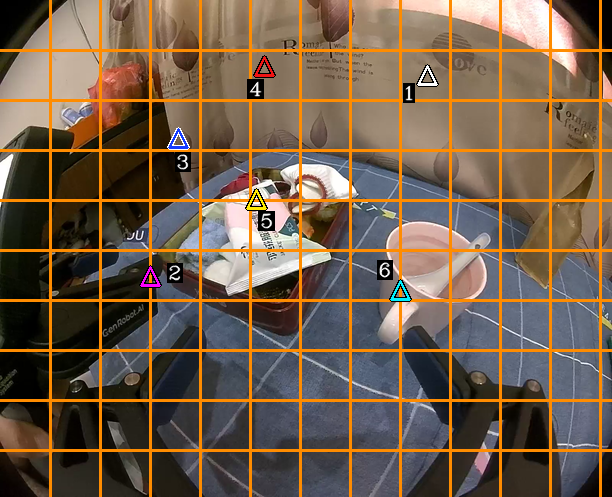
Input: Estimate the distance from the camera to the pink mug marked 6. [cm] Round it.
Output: 17 cm
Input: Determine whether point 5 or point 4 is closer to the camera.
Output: Point 5
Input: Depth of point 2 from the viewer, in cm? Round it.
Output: 15 cm
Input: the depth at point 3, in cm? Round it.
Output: 54 cm
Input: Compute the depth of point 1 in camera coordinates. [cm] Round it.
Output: 28 cm
